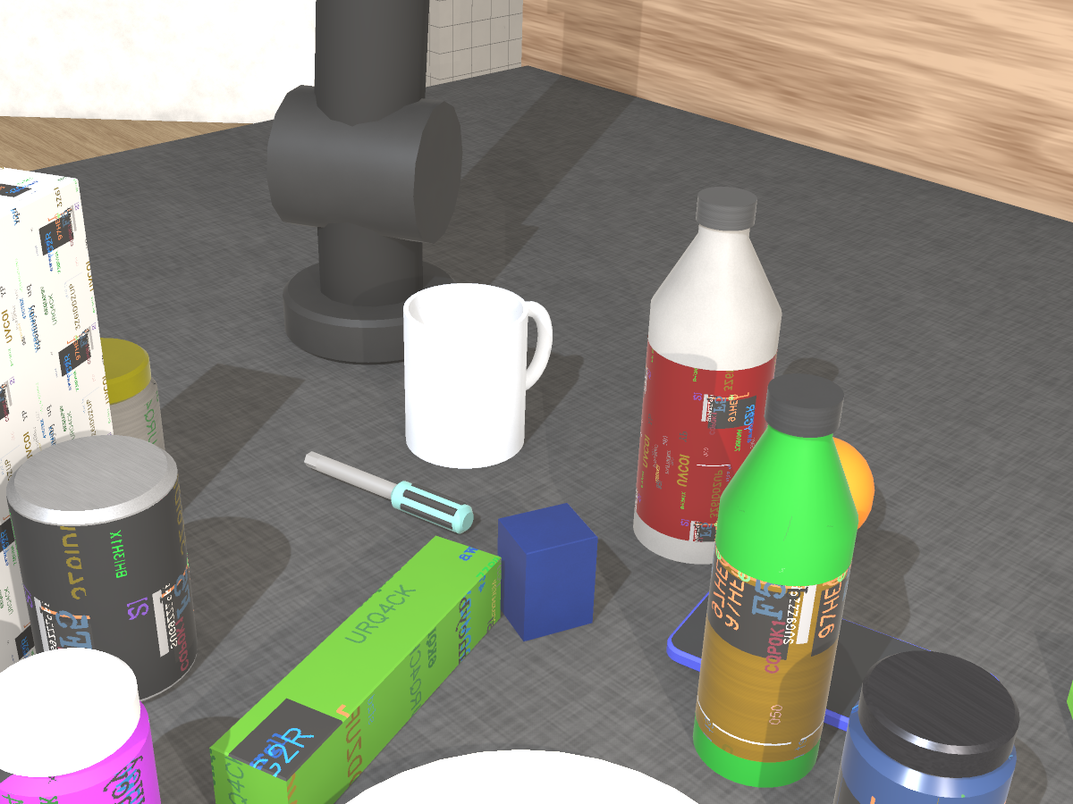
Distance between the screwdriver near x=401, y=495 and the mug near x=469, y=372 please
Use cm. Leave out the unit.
8.4
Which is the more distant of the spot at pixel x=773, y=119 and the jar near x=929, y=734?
spot at pixel x=773, y=119
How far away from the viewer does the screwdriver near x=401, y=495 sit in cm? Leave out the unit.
76.1
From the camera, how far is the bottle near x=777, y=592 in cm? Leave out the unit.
53.5
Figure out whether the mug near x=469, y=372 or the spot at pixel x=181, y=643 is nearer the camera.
spot at pixel x=181, y=643
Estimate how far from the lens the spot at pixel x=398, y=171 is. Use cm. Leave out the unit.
87.4
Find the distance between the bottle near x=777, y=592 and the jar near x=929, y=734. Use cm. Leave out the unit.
9.2
